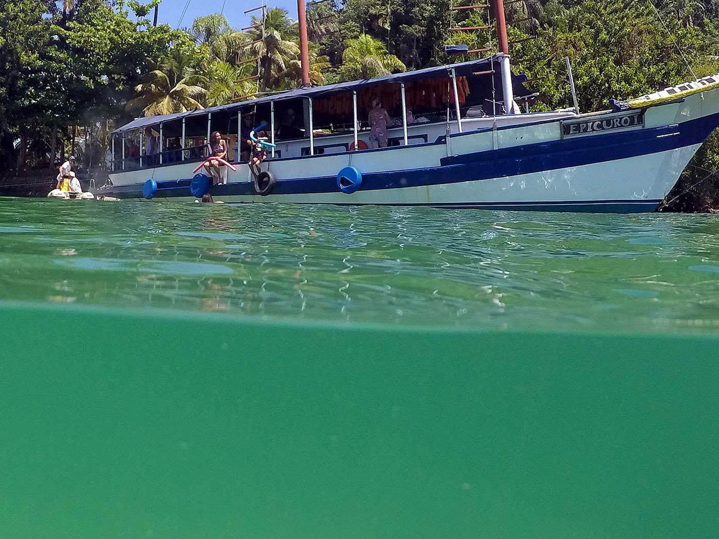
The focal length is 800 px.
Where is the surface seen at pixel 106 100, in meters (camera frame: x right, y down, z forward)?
(-11.13, -7.43, 33.56)

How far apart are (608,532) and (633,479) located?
74 cm

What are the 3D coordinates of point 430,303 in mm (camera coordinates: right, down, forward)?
(541, 244, 6457)

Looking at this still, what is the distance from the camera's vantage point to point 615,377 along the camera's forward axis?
741 cm

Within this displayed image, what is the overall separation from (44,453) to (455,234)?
19.7 ft

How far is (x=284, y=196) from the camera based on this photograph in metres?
20.5

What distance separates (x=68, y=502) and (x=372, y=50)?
27115 millimetres

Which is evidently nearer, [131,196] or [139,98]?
[131,196]

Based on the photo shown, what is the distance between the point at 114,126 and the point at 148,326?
30.1 m

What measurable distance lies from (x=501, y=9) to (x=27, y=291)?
19.1 metres

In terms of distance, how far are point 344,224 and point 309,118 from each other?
8.30 meters

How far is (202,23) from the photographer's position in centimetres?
3837

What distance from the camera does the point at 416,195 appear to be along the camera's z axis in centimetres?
1876

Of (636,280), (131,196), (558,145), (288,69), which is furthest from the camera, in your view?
(288,69)

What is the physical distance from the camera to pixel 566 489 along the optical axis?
816 cm

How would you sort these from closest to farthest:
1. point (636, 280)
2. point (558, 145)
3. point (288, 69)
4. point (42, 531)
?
1. point (42, 531)
2. point (636, 280)
3. point (558, 145)
4. point (288, 69)

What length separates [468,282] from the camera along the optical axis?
7141 millimetres

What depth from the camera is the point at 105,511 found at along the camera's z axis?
6.77m

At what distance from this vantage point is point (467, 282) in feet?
23.5

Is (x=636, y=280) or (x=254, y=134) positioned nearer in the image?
(x=636, y=280)

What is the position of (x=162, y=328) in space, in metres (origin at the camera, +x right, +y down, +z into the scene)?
(-1.55, 0.45, 6.18)

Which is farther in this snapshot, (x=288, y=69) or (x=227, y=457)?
(x=288, y=69)

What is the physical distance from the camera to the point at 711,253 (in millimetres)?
9490
